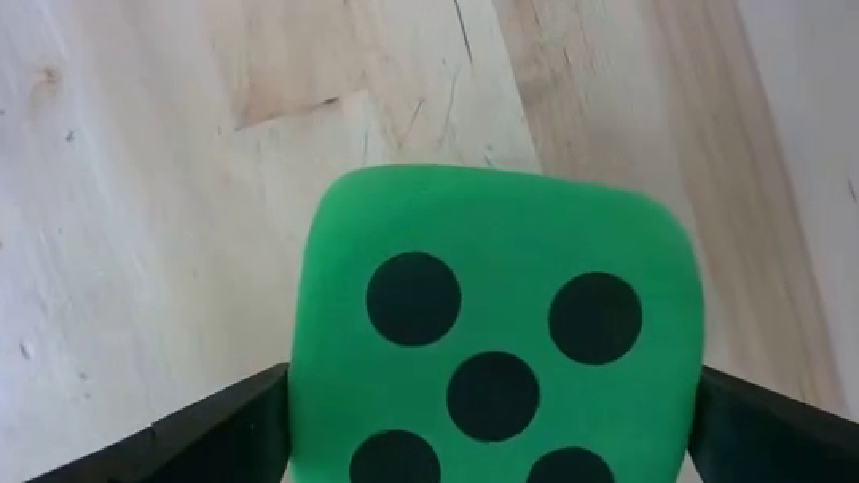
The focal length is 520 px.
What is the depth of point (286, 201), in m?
0.165
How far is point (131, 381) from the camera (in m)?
0.171
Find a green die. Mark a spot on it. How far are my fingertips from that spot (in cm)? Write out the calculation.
Where the fingertips would meet: at (490, 382), depth ≈ 11.0 cm
Green die: at (499, 341), depth ≈ 9.3 cm
Ahead = object depth - fingertip depth = 9.3 - 11.0 = -1.7 cm
Right of the fingertips ≈ 0.0 cm
Down from the fingertips ≈ -1.0 cm
Distance = √(ahead² + right² + down²) = √((-1.7)² + 0.0² + (-1.0)²) = 2.0 cm
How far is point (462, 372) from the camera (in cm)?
9.4
